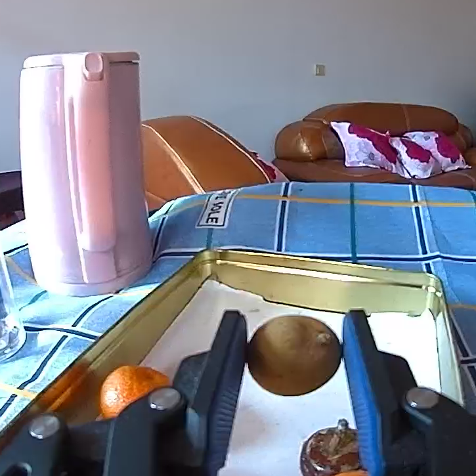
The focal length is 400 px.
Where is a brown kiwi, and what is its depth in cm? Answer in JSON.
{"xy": [294, 355], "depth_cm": 10.9}
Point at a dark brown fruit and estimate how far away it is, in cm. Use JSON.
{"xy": [329, 452], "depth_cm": 16.5}
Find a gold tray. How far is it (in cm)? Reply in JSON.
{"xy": [325, 275], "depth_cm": 31.5}
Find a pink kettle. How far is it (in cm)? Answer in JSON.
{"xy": [79, 173], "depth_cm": 26.9}
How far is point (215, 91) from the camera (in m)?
2.496
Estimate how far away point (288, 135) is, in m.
2.717
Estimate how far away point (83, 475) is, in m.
0.062
